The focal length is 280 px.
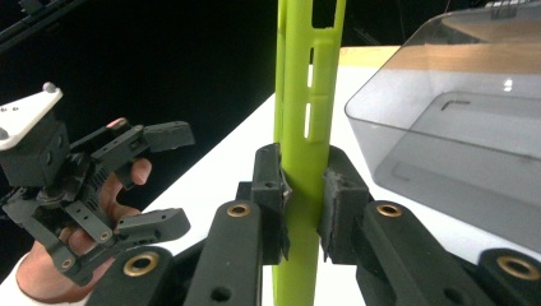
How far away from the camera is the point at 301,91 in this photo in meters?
0.08

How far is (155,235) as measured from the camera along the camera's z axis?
17.0cm

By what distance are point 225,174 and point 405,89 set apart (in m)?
0.28

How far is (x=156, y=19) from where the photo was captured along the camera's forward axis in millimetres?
835

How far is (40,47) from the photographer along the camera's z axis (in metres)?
0.70

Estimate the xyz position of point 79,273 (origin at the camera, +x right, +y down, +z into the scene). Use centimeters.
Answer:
(-11.3, 7.2, 16.3)

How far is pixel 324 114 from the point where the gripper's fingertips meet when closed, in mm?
38

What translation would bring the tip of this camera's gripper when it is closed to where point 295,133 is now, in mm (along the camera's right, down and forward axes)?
(-1, -12, -32)

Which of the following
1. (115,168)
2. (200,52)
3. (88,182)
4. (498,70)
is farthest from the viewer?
(200,52)

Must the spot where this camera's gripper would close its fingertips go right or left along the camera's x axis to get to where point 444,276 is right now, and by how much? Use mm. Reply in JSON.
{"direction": "right", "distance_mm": 23}

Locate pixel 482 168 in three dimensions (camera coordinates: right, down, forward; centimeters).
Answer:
(13.5, 1.1, 17.5)

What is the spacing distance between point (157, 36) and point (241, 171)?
642 mm

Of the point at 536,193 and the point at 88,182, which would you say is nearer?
the point at 536,193

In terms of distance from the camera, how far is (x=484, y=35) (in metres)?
0.28

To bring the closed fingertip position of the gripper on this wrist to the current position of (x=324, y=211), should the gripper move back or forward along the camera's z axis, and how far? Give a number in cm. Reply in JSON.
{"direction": "back", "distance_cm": 2.8}

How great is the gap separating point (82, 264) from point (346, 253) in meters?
0.16

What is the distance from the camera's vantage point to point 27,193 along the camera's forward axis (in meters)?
0.19

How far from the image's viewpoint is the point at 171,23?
86.2cm

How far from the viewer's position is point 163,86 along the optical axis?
0.89 metres

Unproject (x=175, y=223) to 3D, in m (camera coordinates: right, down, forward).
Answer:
(-0.059, 0.044, 0.172)

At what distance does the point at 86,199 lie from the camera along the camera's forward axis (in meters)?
0.19

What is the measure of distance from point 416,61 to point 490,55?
7.3cm

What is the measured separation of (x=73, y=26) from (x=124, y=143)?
28.14 inches

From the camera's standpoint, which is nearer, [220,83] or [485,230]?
[485,230]

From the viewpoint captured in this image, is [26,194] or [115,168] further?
[115,168]

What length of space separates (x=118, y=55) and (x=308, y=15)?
891mm

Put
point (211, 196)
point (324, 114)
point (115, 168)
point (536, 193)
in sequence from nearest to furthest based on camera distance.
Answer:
point (324, 114)
point (536, 193)
point (115, 168)
point (211, 196)
